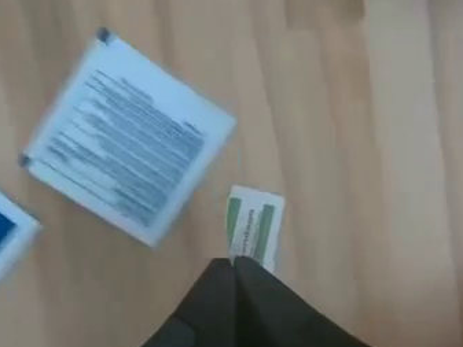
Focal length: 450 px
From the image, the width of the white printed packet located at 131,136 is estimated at 2.0in.
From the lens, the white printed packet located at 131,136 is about 5.5in away.
